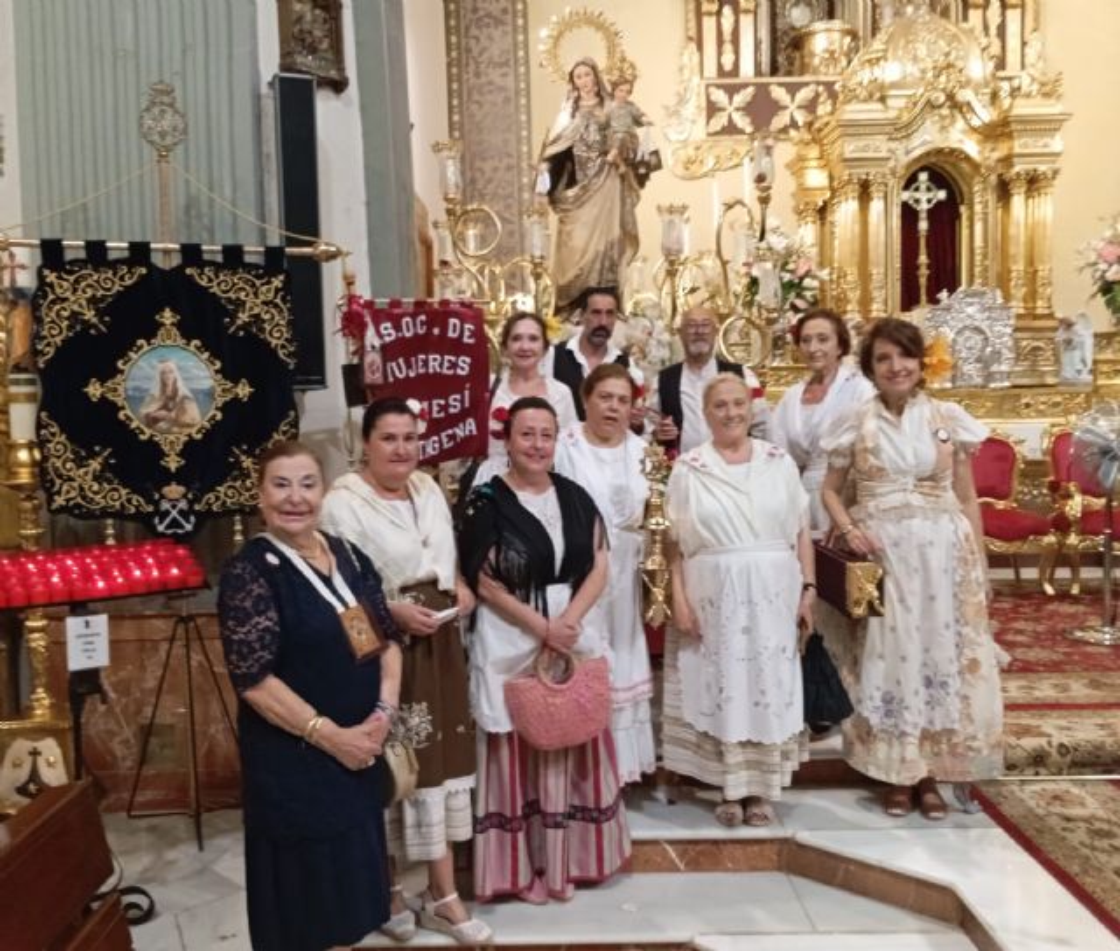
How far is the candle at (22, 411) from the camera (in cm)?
379.3
